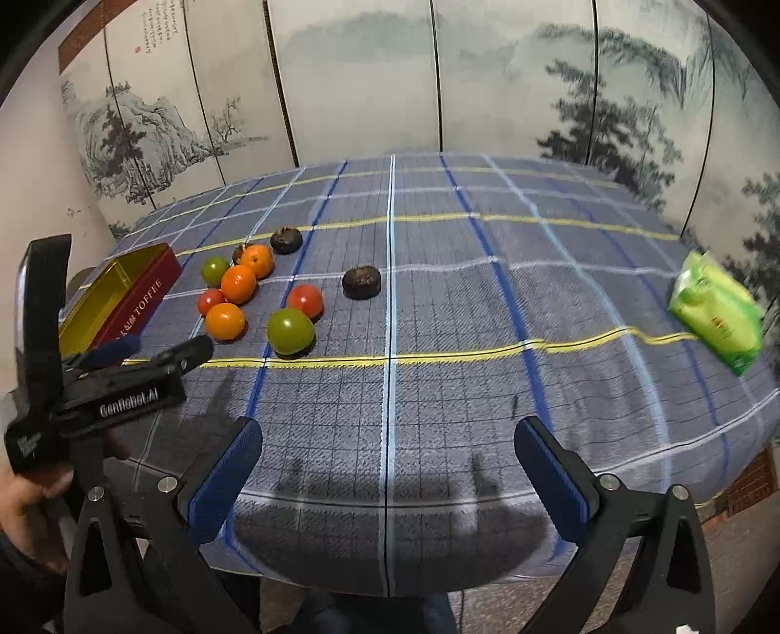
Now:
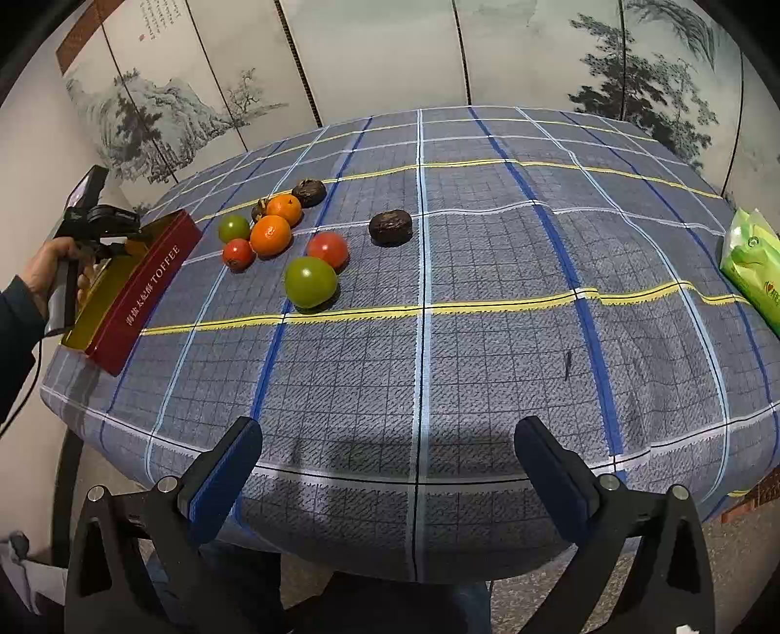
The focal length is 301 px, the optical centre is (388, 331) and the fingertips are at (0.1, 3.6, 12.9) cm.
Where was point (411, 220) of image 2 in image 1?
[380, 276]
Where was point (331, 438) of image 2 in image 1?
[311, 469]
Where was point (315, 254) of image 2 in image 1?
[295, 305]
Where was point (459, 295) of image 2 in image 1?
[421, 347]
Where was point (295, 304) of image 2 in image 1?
[275, 350]
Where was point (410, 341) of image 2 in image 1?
[378, 387]
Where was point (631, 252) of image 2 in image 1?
[579, 303]
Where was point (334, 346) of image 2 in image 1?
[311, 390]
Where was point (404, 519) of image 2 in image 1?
[376, 535]
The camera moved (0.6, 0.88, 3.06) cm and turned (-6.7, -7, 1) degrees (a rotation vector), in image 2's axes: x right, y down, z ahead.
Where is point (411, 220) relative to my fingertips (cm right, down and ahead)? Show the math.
Match in image 1: (380, 276)
Lens distortion: too large to triangulate
Estimated depth ~ 23.5 cm
Right of the camera ~ 1.9 cm
Down from the camera ~ -9.1 cm
Offset = (right, down, depth) - fingertips = (1.9, -9.1, 23.5) - (0.1, 3.6, 12.9) = (1.8, -12.7, 10.6) cm
If I closed now, would that point be between the fingertips? no
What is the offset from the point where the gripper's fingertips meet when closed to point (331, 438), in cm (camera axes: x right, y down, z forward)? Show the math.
Match in image 1: (311, 469)
Lens distortion: too large to triangulate
Estimated depth ~ 15.7 cm
Right of the camera ~ -3.1 cm
Down from the camera ~ 5.9 cm
Offset = (right, down, depth) - fingertips = (-3.1, 5.9, 15.7) - (0.1, 3.6, 12.9) = (-3.2, 2.3, 2.8) cm
If I closed now, would that point be between the fingertips? no
